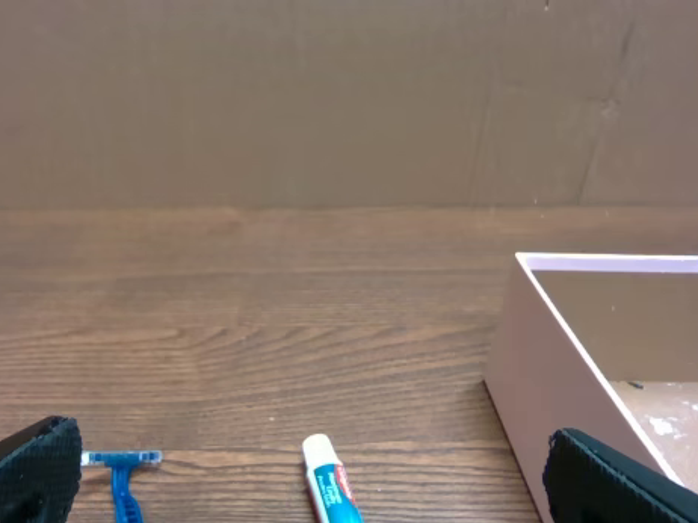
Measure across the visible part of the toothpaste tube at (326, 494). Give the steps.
True size ≈ 1.9 cm
Edges: (313, 499), (348, 487)
Apparent size = √((348 - 313)² + (499 - 487)²) = 37 px
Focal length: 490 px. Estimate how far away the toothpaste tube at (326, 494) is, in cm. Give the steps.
Distance from the camera = focal length × true size / apparent size = 490 × 1.9 / 37 = 25.2 cm
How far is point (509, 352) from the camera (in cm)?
30.1
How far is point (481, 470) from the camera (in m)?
0.28
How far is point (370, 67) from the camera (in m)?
0.53
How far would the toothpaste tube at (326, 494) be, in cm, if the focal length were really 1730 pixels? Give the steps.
Distance from the camera = focal length × true size / apparent size = 1730 × 1.9 / 37 = 88.8 cm
